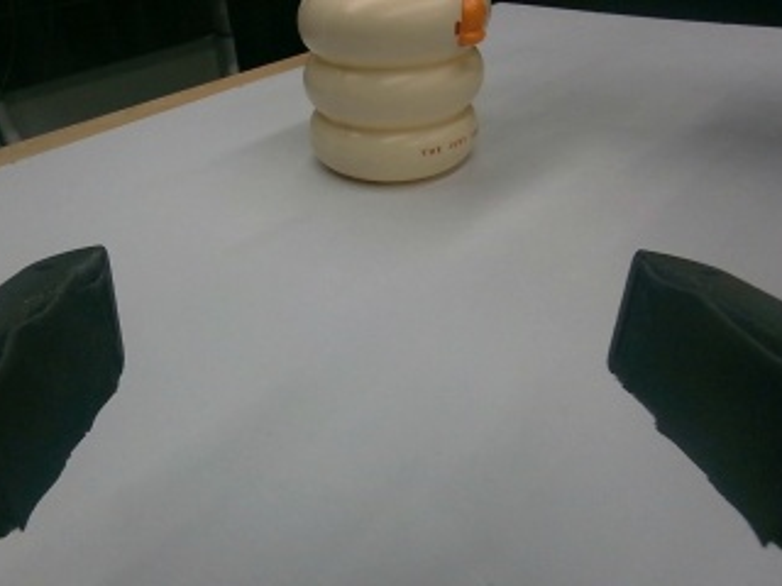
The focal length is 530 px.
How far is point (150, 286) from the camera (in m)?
0.251
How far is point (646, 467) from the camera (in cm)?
16.1
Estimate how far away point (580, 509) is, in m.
0.152
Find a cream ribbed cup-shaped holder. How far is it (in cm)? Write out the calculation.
Location: (394, 67)
Edge pixels: (306, 91), (477, 91)
Span in pixels = 477 − 306 = 171 px
True span ≈ 9.4 cm
Depth = focal length × true span ÷ span in pixels = 530 × 9.4 ÷ 171 = 29.1 cm
